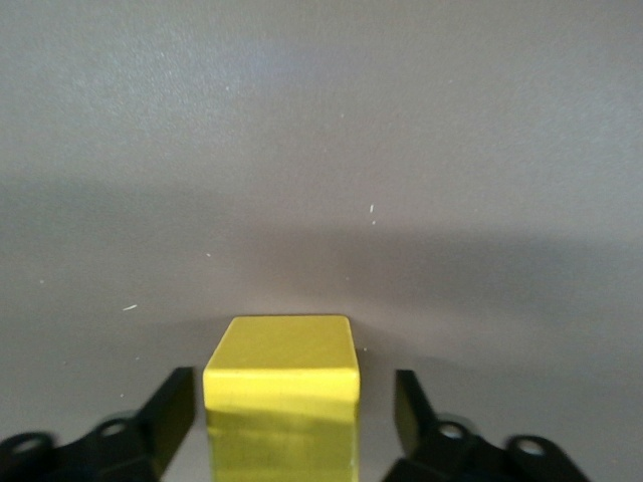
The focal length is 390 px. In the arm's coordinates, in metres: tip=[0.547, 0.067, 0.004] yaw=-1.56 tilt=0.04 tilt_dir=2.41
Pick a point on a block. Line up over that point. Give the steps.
Block: at (283, 387)
Spot straight below the gripper: (298, 384)
Offset right in the image: about -0.002 m
Offset up in the image: about 0.019 m
Image right, in the arm's axes = (cos(yaw), sin(yaw)) = (cos(-1.56), sin(-1.56)) = (0.011, -1.000)
Image up, in the arm's axes = (-sin(yaw), cos(yaw)) = (1.000, 0.011)
Move = offset right * image right + offset up * image up = -0.002 * (0.011, -1.000) + 0.019 * (1.000, 0.011) = (0.019, 0.002) m
Goal = tip + move = (0.547, 0.067) + (0.019, 0.002) = (0.566, 0.069) m
Distance to move = sqrt(0.019^2 + 0.002^2) = 0.019 m
Lined up already (within 0.02 m)? 0.019 < 0.02, so yes
